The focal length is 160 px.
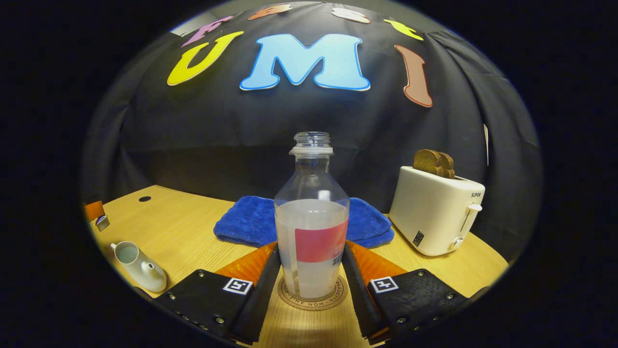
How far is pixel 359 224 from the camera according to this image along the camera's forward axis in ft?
0.92

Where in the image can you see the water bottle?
(312, 227)

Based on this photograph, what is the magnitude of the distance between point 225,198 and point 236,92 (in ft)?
1.17

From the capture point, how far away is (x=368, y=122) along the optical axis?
35.7 cm

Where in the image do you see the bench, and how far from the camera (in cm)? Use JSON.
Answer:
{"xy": [188, 232], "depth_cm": 22.9}

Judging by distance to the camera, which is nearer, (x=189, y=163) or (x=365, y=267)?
(x=365, y=267)

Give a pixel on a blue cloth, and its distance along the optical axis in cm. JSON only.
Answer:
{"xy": [246, 222], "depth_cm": 26.4}

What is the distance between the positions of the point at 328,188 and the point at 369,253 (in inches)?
2.91

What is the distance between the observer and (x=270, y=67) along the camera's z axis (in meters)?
0.31

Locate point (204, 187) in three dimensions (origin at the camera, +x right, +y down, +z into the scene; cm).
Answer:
(-33.5, 3.5, 40.6)

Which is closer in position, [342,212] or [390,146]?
[342,212]

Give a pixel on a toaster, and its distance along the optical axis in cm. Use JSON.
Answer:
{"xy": [437, 210], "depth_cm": 18.1}

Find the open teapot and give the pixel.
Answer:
(139, 267)

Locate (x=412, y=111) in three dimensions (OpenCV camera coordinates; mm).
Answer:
(314, -231, 349)

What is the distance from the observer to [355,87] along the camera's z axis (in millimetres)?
332

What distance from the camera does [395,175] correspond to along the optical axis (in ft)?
1.29

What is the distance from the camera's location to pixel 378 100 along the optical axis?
0.34 metres

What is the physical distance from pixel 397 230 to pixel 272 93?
497 mm

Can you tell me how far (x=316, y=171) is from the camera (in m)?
0.11

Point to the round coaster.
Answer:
(313, 300)

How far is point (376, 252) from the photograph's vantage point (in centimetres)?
23.3

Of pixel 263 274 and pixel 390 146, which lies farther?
pixel 390 146

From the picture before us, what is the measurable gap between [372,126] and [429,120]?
0.782 feet
